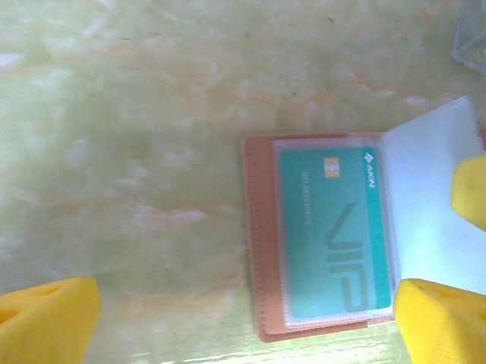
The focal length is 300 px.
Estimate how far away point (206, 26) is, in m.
0.167
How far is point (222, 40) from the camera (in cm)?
16.8
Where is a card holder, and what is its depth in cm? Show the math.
Location: (258, 227)
Edge pixels: (351, 133), (385, 321)
Size in pixels = √((385 - 351)² + (321 - 133)²) = 191 px
Real size ≈ 10.4 cm
Depth = focal length × real size / size in pixels = 300 × 10.4 / 191 = 16.3 cm
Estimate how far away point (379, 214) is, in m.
0.160
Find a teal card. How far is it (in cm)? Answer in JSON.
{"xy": [334, 227], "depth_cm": 15.5}
